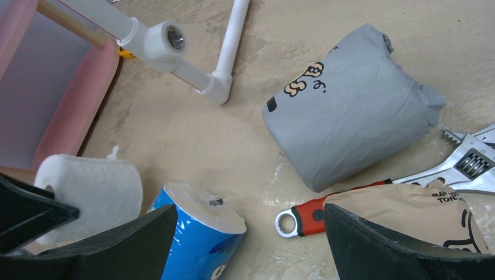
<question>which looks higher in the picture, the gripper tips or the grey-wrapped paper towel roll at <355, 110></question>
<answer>In the picture, the grey-wrapped paper towel roll at <355, 110> appears higher than the gripper tips.</answer>
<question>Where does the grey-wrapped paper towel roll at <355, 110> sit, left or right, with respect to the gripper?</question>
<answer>Pretty sure it's right.</answer>
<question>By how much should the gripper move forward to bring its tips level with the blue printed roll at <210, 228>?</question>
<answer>4.3 cm.</answer>
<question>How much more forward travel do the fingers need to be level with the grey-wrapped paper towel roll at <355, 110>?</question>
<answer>Close to 8.3 cm.</answer>
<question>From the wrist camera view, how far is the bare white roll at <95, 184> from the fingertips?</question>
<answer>26.7 cm from the fingertips.</answer>
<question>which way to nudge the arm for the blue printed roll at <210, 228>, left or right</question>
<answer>left</answer>
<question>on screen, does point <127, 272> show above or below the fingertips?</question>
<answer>In the 2D image, point <127, 272> is below the fingertips.</answer>
